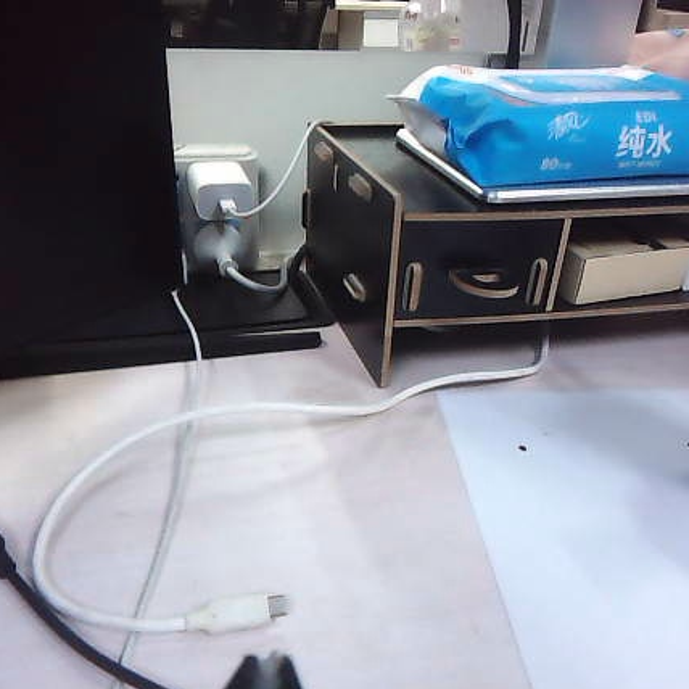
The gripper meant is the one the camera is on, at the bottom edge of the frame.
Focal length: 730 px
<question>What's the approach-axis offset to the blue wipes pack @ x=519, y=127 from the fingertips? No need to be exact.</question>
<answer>That'd be 14 in.</answer>
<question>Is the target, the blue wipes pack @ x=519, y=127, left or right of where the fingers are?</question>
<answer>Right, I think.</answer>
